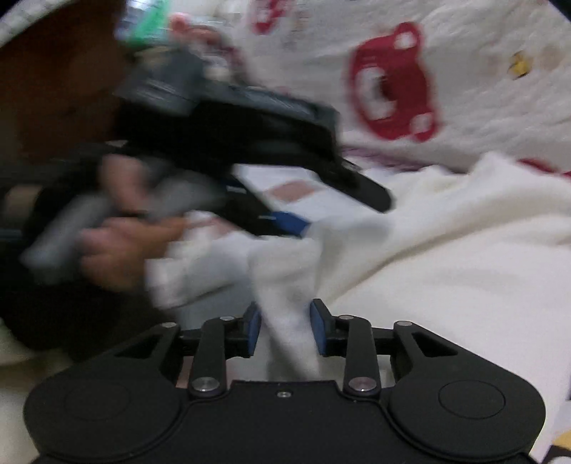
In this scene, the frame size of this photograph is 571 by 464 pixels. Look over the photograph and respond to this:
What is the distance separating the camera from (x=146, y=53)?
0.600 m

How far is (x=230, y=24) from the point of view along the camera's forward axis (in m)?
0.654

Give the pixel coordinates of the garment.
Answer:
[446,257]

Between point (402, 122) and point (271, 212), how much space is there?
37.0 centimetres

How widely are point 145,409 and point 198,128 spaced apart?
13.6 cm

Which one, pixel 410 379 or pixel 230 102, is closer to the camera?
pixel 410 379

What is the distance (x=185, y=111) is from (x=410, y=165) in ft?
1.455

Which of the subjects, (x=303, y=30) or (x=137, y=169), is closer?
(x=137, y=169)

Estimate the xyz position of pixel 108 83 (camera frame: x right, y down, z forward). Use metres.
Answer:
(-0.419, -0.398, 0.442)

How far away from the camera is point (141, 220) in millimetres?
136

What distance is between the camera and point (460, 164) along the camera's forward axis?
0.351 meters

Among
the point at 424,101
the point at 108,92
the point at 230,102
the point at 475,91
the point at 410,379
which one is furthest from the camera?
the point at 108,92

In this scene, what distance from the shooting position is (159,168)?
0.145 m

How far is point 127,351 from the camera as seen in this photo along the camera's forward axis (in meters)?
0.069

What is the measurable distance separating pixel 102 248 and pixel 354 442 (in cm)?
14.1

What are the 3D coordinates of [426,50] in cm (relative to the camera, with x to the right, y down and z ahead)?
(23.6, -32.4, 29.4)

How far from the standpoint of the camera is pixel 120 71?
44.7 cm

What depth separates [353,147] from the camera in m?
0.540
